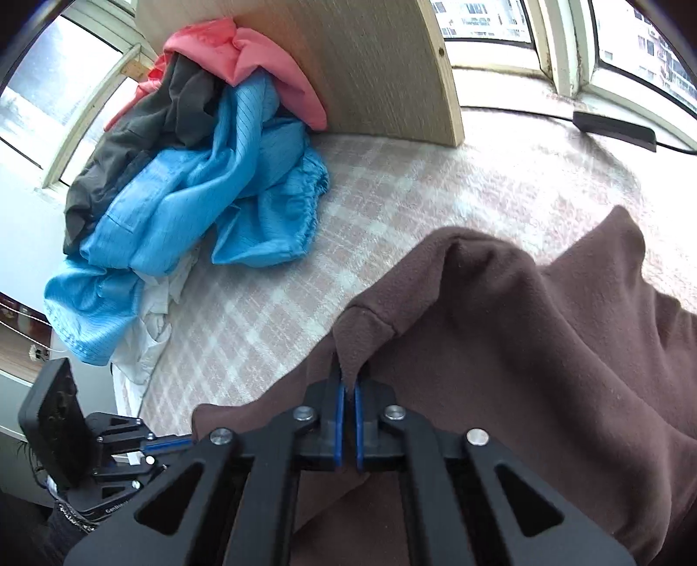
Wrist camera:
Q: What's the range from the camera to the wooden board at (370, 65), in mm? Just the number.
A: 151
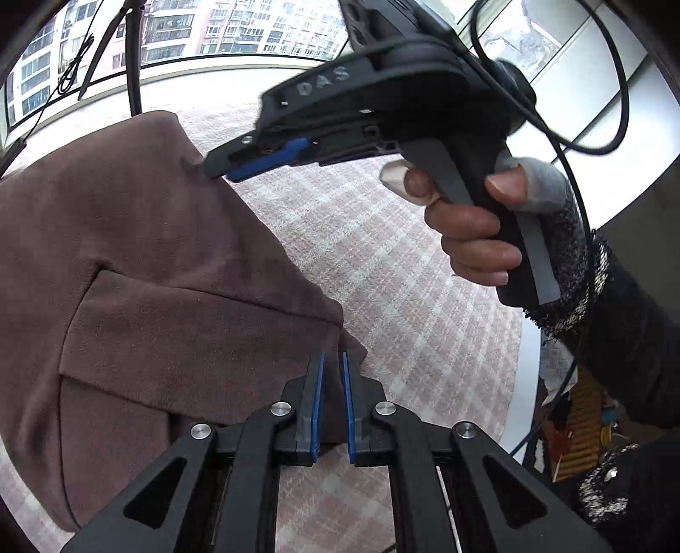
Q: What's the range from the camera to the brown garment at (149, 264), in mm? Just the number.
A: 121
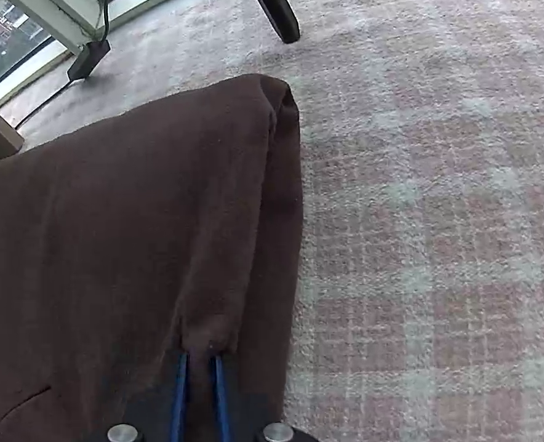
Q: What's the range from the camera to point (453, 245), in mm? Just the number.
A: 136
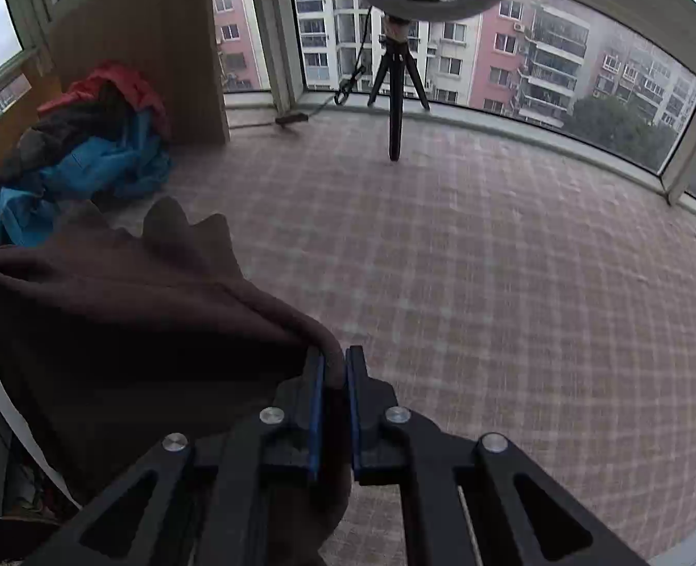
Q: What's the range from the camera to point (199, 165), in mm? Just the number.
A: 508
